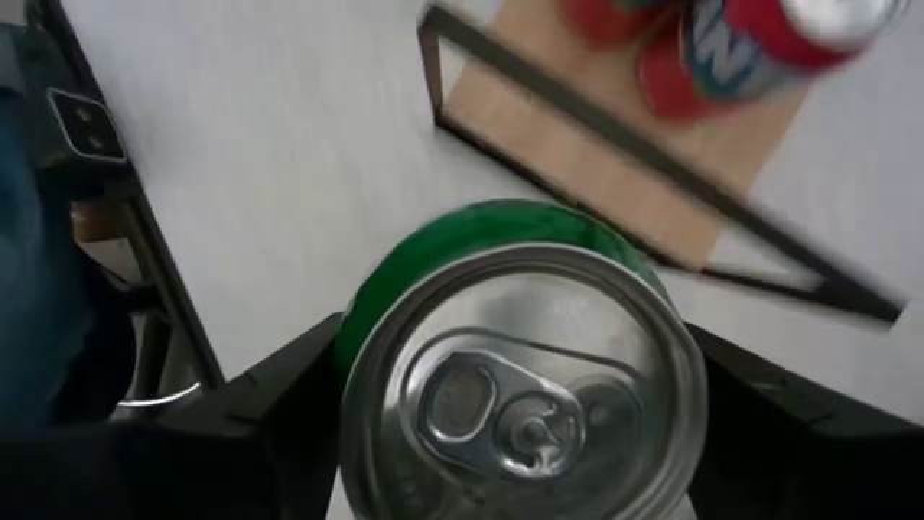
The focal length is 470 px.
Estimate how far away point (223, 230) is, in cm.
33.3
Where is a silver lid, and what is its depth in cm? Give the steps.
Position in the image: (524, 399)
Endpoints: (348, 381), (703, 380)
Size in pixels = √((703 − 348)² + (381 − 380)²) = 355 px
Physical size ≈ 5.6 cm
Depth = focal length × physical size / size in pixels = 470 × 5.6 / 355 = 7.4 cm
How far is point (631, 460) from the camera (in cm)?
7.4
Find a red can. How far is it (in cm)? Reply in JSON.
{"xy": [742, 48], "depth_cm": 20.3}
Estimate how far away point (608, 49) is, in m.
0.289
